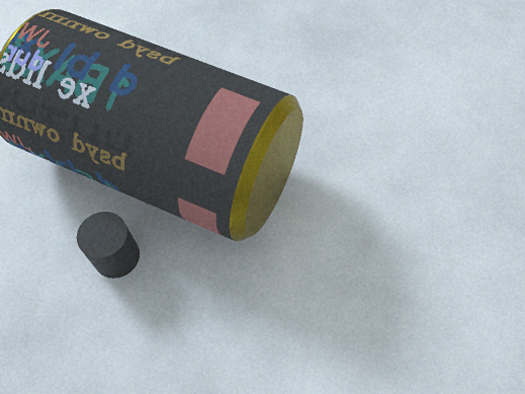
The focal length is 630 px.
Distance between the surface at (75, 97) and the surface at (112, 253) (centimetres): 6
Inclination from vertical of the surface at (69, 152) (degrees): 17
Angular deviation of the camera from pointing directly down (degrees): 27
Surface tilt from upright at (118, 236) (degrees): 90
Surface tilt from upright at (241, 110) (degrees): 85
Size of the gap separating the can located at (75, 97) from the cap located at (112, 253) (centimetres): 1
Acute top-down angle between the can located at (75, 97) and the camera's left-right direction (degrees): 26
